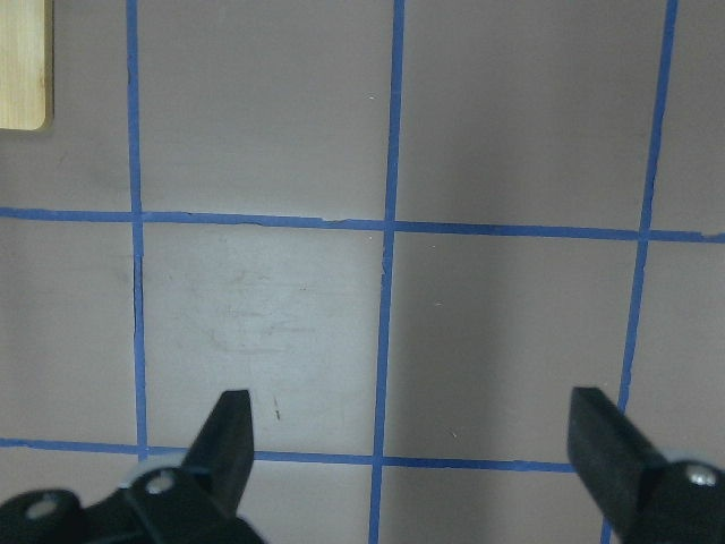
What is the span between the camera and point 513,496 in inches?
21.17

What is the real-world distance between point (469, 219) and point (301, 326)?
19.0 cm

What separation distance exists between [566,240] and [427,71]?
0.202m

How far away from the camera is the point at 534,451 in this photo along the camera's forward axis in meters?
0.530

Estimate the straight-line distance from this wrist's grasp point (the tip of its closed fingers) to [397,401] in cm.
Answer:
37.6

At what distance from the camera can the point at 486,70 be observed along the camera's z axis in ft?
1.556

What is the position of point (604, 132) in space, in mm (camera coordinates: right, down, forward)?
(211, -126, 481)

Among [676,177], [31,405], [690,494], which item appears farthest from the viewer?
[31,405]

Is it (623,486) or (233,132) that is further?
(233,132)

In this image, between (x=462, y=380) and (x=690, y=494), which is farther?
(x=462, y=380)

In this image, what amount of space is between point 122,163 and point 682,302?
21.37 inches

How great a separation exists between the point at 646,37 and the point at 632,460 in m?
0.475

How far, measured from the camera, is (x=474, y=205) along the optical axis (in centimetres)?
49.3

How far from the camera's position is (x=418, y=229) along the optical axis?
1.631 feet

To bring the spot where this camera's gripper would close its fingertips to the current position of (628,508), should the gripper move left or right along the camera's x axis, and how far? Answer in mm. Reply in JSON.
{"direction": "right", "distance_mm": 41}

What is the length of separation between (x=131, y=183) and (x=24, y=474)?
12.74 inches

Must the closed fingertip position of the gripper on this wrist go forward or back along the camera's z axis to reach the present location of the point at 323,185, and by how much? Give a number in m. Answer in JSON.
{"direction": "forward", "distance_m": 0.333}

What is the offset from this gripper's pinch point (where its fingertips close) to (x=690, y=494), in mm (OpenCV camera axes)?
(45, 1, -66)

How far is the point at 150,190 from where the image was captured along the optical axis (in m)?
0.495

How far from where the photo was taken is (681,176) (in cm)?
48.6

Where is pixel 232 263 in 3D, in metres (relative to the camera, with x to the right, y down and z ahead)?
(-0.132, -0.007, 0.505)

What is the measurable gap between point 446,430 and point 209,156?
1.144 ft

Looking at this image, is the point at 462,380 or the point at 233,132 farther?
the point at 462,380

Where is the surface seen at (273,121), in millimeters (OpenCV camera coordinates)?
(-90, -136, 484)

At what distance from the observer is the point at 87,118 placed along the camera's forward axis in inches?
19.13

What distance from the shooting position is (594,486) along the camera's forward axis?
0.418ft

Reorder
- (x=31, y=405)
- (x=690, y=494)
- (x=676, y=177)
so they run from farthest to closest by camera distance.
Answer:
1. (x=31, y=405)
2. (x=676, y=177)
3. (x=690, y=494)
